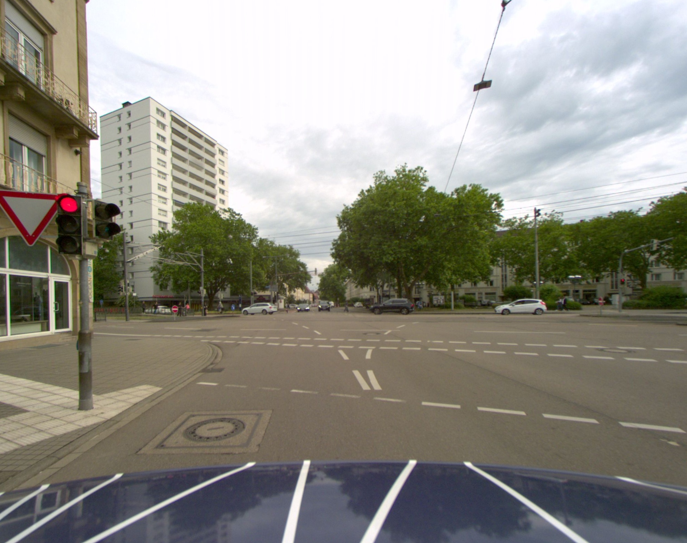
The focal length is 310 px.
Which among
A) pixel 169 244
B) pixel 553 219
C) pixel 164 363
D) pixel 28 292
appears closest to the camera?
pixel 164 363

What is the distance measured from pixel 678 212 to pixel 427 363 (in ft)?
226

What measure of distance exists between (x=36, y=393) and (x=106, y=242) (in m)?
3.50

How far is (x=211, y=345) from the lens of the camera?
11.6 m

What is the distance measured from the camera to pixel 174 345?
1112 cm

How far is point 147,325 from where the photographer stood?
22256 millimetres

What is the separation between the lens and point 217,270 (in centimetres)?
5893

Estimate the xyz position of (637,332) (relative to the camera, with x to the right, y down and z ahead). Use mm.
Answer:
(11919, 2593, 14251)

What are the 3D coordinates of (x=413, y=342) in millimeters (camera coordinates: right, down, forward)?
(2484, 2660, 11783)

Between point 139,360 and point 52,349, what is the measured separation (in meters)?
4.27

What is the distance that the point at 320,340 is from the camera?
42.2 ft

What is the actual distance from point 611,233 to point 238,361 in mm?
71405

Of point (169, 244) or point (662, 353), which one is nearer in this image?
point (662, 353)

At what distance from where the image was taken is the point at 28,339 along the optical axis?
9.03m

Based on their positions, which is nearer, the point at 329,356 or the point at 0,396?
the point at 0,396

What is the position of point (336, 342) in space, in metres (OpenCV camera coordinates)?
(-0.35, 2.82, 12.28)

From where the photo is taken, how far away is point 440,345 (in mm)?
11148

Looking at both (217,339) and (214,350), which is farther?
(217,339)

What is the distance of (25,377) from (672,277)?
106621 mm

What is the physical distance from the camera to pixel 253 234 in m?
64.3

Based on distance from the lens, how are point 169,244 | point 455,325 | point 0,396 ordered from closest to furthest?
1. point 0,396
2. point 455,325
3. point 169,244

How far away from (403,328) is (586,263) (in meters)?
67.2

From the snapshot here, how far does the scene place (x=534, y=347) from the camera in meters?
10.7
